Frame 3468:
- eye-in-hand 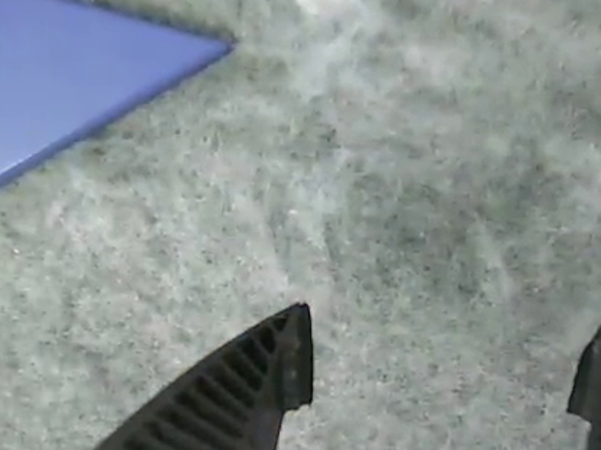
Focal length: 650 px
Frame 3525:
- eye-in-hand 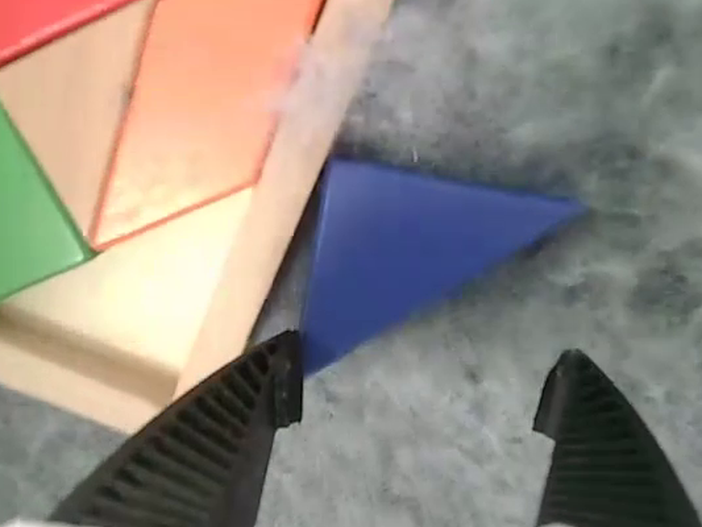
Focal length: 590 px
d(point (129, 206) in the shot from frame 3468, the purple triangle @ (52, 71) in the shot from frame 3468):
32 mm
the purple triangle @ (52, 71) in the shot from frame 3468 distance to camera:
139 mm
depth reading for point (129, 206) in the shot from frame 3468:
153 mm
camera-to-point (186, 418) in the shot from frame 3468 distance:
97 mm
